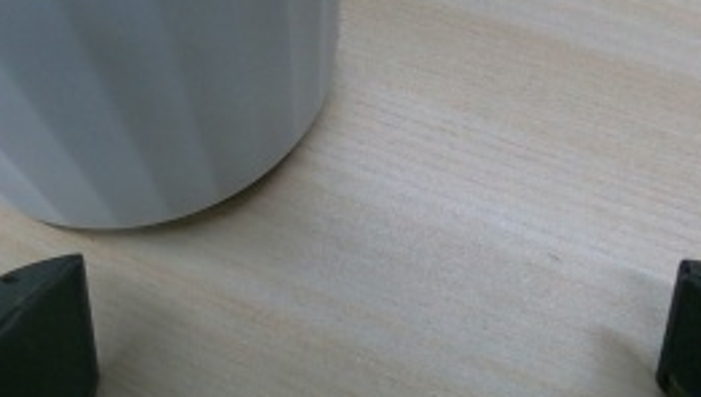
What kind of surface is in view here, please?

It is a light, wood-grain surface.

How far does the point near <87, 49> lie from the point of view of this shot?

0.065 meters

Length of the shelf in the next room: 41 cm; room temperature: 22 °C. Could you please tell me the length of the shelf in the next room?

It is 41 cm.

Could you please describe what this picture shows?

The picture shows the lower part of a rounded grey object with vertical facets standing on a pale wood-grain surface, with dark gripper fingers at the lower left and right edges.

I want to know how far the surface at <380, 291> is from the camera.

0.105 meters

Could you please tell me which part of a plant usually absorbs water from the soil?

The roots usually absorb water from the soil.

